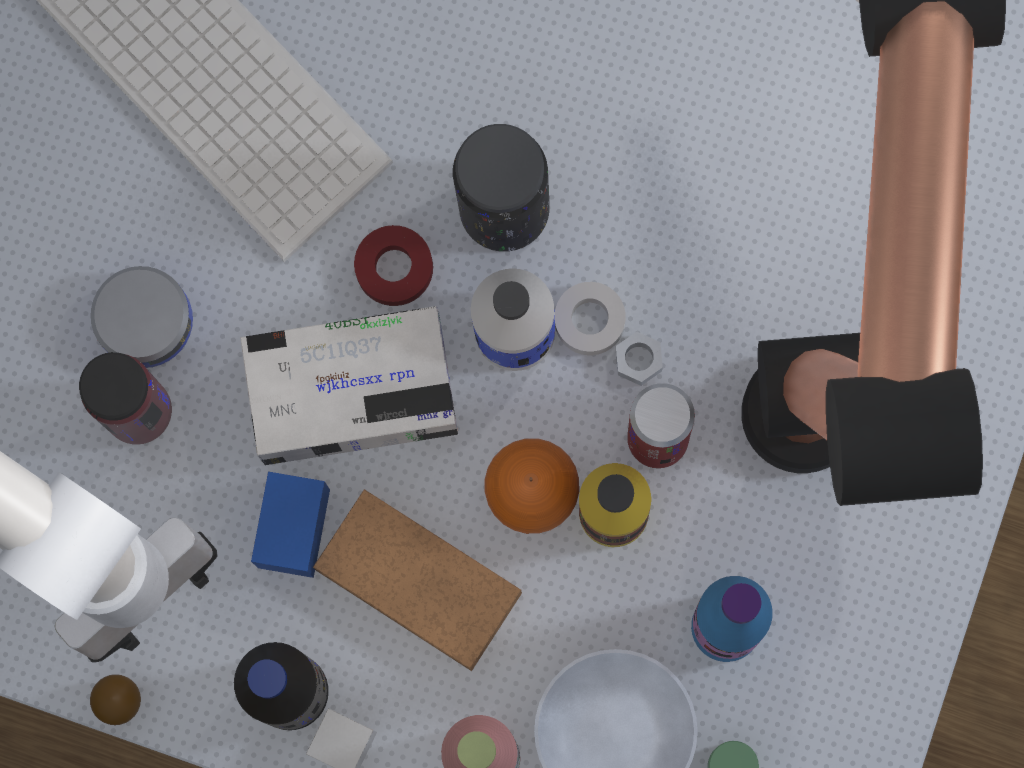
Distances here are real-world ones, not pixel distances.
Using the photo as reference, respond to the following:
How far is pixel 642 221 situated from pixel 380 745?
50.8 cm

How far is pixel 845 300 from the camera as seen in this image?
2402 millimetres

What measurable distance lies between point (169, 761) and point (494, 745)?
3.355 ft

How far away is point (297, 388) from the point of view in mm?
2338

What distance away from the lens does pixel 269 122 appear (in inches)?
95.43

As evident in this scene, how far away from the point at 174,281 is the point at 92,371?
15.2cm

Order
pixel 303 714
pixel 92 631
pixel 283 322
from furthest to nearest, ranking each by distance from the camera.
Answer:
pixel 283 322
pixel 303 714
pixel 92 631

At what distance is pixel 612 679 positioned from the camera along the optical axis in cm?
234.5

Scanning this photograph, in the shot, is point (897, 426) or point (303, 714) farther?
point (303, 714)

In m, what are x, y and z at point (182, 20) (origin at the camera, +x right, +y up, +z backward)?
(-0.291, 0.321, -2.441)

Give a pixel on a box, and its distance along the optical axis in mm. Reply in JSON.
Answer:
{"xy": [348, 385], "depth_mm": 2337}

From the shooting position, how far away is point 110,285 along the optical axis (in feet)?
7.823

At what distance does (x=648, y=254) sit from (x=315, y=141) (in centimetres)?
30.8

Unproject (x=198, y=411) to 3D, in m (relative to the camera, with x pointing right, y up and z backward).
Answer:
(-0.272, -0.024, -2.400)

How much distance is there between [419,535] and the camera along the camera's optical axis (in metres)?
2.343

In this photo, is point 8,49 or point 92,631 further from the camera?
point 8,49

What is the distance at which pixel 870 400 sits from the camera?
169.0cm

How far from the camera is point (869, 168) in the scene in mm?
2421
